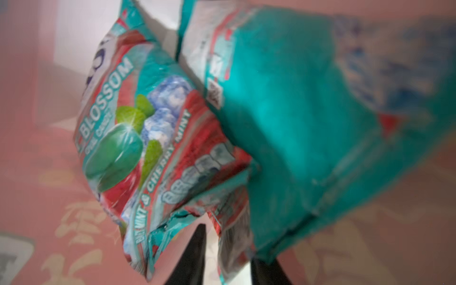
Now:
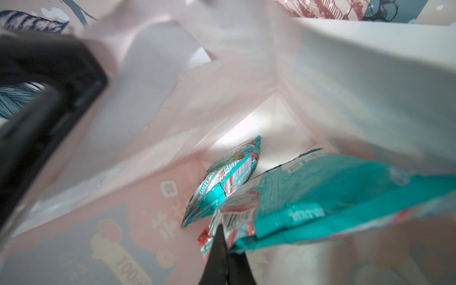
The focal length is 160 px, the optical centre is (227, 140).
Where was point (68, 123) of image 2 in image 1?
moved
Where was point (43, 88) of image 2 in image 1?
moved
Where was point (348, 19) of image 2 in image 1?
out of view
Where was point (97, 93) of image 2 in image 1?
moved
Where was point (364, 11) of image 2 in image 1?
out of view
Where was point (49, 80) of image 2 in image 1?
moved
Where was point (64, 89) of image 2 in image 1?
moved
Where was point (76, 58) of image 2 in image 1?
moved
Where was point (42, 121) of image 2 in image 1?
moved
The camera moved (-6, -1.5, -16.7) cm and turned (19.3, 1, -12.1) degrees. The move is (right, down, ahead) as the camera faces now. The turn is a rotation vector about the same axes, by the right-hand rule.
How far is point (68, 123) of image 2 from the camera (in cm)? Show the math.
In image 1: it moved, so can't triangulate
Estimated depth ≈ 5.6 cm
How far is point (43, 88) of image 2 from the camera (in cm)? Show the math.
In image 1: it moved, so can't triangulate
Estimated depth ≈ 4.8 cm
